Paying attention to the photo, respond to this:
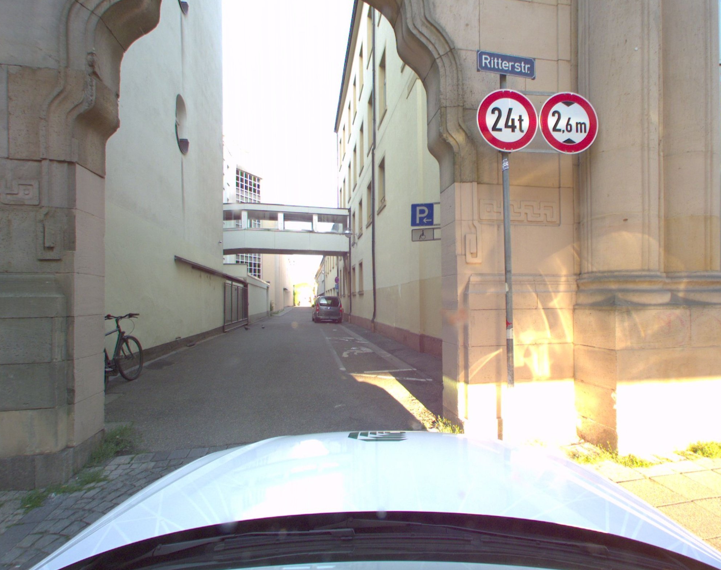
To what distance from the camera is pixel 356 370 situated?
6458 millimetres

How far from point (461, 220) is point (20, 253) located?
3.85 m

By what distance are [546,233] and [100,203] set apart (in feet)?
14.3

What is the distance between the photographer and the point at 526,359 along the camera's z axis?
11.4 ft

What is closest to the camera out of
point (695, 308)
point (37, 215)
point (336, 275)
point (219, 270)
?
point (37, 215)

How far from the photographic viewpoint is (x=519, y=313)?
350cm

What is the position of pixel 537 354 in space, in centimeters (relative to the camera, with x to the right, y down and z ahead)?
(182, 71, 349)

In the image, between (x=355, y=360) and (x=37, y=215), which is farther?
(x=355, y=360)

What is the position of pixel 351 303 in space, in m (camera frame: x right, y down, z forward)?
(-0.50, 1.19, 22.03)

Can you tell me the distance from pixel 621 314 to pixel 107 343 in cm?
473

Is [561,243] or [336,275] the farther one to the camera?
[336,275]

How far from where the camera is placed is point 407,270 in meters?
9.86

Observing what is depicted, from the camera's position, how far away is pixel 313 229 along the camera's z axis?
2201 centimetres

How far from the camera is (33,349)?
9.35ft

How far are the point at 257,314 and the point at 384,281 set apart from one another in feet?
46.6

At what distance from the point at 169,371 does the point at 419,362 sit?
15.4 feet

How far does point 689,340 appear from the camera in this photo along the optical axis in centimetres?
317

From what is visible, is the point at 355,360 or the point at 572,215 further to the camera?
the point at 355,360

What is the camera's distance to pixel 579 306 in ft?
11.4

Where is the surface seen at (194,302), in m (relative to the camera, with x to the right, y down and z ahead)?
(-4.85, 0.53, 10.52)

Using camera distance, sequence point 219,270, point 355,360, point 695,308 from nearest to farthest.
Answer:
point 695,308 → point 355,360 → point 219,270

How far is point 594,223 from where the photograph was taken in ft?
11.3

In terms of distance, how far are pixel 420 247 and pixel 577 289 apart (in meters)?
5.13
